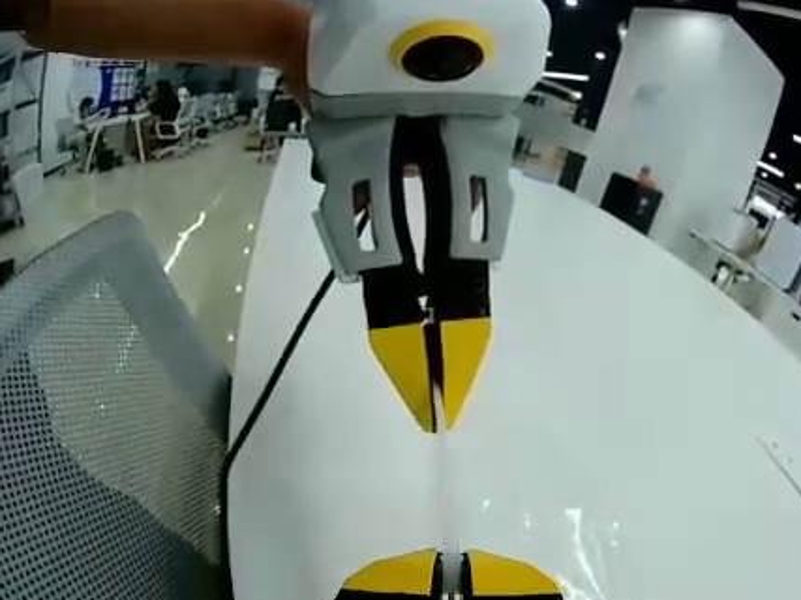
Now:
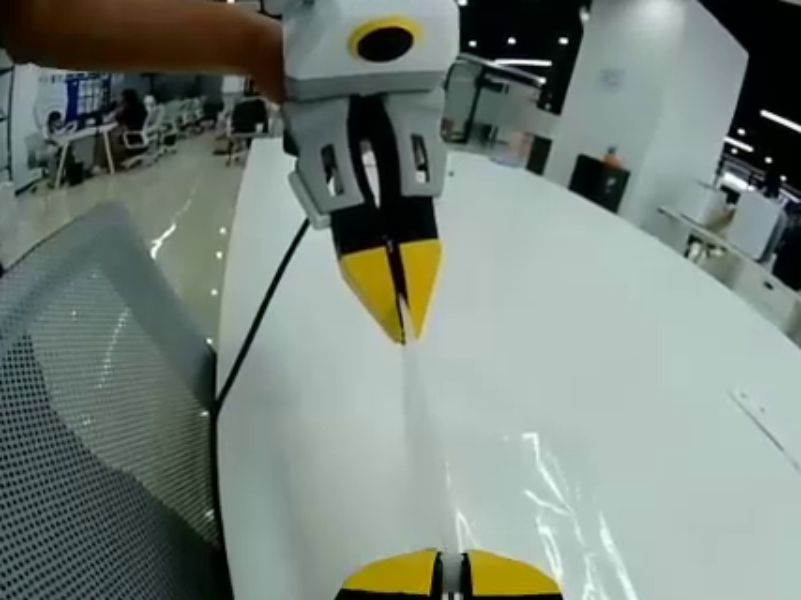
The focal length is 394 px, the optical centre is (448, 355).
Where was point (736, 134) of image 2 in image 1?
[768, 158]
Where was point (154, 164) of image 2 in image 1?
[186, 155]
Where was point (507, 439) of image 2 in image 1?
[530, 488]
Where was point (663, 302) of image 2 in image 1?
[693, 337]
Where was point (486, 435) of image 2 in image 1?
[509, 483]
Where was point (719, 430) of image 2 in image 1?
[743, 479]
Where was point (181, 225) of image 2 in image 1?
[209, 219]
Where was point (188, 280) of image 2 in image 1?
[212, 276]
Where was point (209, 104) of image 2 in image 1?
[243, 99]
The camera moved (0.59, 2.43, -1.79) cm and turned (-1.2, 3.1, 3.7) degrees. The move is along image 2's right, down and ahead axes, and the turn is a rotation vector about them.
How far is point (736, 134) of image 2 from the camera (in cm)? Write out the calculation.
Match in image 1: (768, 158)
Lens distortion: too large to triangulate
Depth: about 360.0 cm
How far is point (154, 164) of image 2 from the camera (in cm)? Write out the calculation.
Match in image 1: (186, 155)
Lens distortion: too large to triangulate
Depth: about 345.0 cm
